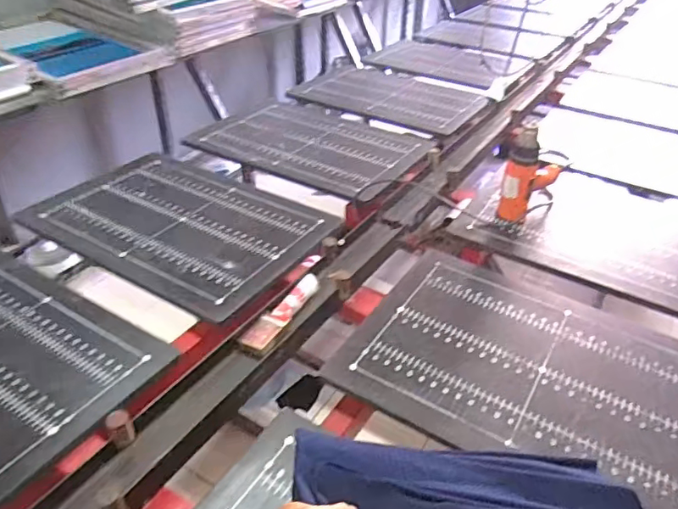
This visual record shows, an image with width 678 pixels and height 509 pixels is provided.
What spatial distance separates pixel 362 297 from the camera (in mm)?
1034

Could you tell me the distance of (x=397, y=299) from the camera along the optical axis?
99.6 cm

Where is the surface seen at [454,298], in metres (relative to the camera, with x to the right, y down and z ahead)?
(0.216, 0.082, 1.003)

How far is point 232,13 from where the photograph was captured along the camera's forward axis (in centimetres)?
240.3

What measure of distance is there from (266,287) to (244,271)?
0.192 ft

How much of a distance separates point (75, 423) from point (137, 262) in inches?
14.82

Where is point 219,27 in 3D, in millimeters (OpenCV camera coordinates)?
(-520, -983, 2357)

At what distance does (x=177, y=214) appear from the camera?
124.0cm

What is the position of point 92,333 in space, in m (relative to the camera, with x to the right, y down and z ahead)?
(-0.414, 0.133, 0.919)

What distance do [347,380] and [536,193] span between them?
0.75 m

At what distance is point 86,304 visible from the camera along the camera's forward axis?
0.99 metres

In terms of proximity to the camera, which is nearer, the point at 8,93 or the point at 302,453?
the point at 302,453

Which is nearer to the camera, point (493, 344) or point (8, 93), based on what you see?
point (493, 344)

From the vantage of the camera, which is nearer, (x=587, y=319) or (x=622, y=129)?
(x=587, y=319)

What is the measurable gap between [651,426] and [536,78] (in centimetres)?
178.0

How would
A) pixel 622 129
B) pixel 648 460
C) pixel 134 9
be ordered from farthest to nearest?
pixel 134 9 > pixel 622 129 > pixel 648 460

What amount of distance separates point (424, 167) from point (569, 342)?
0.63 meters

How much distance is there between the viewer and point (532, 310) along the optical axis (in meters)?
1.00

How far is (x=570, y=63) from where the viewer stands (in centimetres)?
244.8

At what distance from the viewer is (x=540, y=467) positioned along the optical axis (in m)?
0.69

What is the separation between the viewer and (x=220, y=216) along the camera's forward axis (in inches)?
48.37

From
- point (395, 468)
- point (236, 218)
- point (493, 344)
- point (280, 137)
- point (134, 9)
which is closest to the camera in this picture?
point (395, 468)

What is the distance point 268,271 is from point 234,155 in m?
0.55
